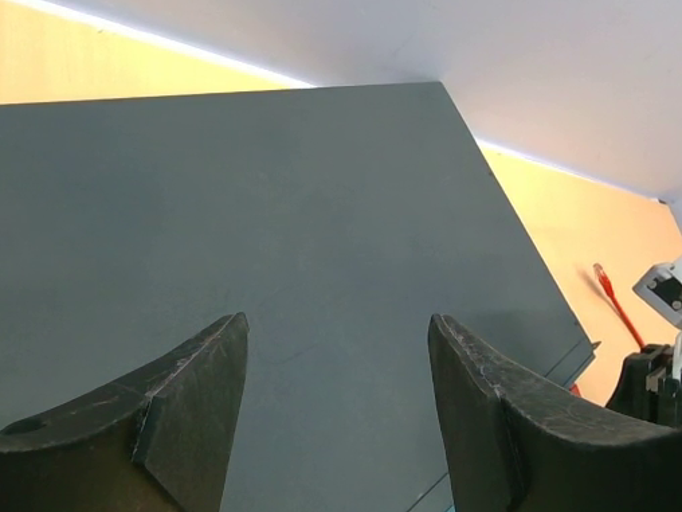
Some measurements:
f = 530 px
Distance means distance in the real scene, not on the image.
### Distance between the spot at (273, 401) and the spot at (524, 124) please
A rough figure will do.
44 cm

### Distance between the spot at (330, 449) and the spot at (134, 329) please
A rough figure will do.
11 cm

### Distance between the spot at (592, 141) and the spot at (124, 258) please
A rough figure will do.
58 cm

